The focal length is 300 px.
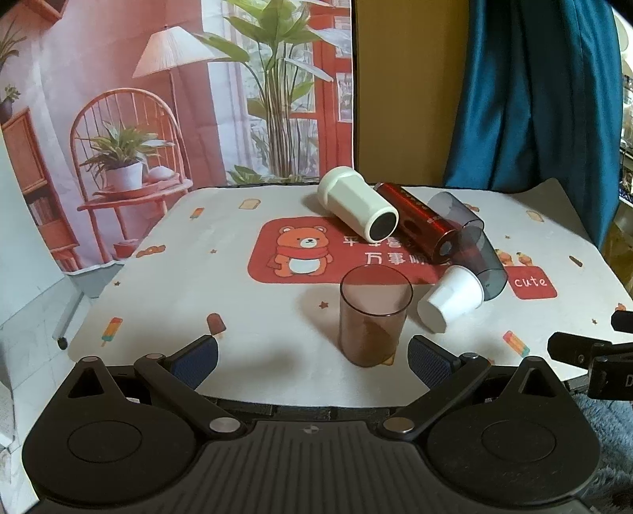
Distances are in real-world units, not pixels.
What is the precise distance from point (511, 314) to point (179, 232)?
22.88 inches

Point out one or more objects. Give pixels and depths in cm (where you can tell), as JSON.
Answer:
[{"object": "cream cup", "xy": [356, 208], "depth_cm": 44.9}, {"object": "brown see-through cup", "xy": [372, 316]}, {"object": "red cup", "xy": [419, 222], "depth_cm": 43.2}, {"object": "dark grey cup", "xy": [481, 259], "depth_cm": 34.0}, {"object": "small white cup", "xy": [451, 303], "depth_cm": 30.4}, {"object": "printed backdrop", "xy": [158, 99], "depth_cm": 64.2}]

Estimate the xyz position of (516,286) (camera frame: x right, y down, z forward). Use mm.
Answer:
(315, 29, 378)

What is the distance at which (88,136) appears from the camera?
2.128ft

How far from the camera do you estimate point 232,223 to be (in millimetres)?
547

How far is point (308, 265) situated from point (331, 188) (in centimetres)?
14.5

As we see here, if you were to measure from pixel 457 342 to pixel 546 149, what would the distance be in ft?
1.720

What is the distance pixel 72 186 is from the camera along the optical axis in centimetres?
73.5

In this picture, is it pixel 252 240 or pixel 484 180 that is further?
pixel 484 180

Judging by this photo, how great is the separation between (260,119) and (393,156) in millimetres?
375

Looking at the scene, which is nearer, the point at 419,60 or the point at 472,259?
the point at 472,259

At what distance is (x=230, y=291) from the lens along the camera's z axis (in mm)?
403

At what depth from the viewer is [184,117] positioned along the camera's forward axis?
694 millimetres

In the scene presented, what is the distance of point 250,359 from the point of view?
1.039 feet

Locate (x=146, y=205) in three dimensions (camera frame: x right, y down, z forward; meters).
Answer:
(-0.531, -0.200, 0.833)

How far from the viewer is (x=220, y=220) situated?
0.556 m

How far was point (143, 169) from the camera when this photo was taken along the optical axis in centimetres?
76.4
